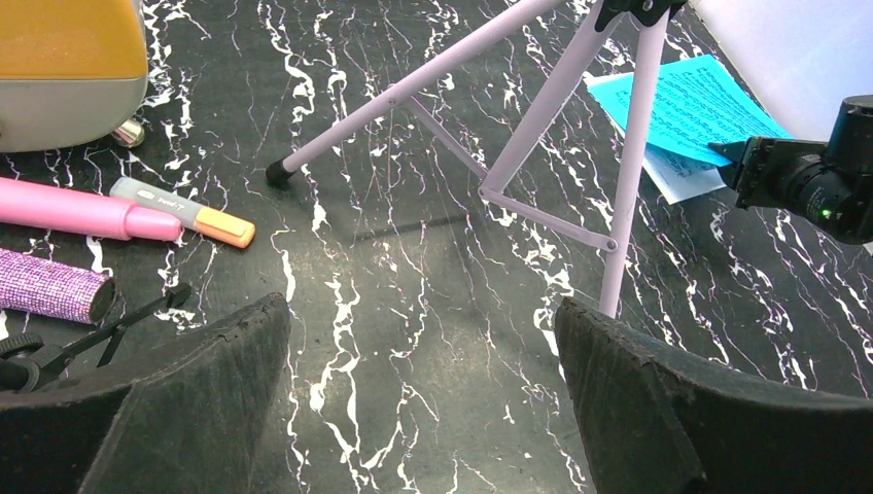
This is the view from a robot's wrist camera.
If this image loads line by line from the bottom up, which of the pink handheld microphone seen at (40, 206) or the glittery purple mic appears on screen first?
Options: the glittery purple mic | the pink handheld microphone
the glittery purple mic
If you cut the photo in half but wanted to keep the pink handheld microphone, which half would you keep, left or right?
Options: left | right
left
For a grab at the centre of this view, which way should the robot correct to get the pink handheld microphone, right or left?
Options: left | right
left
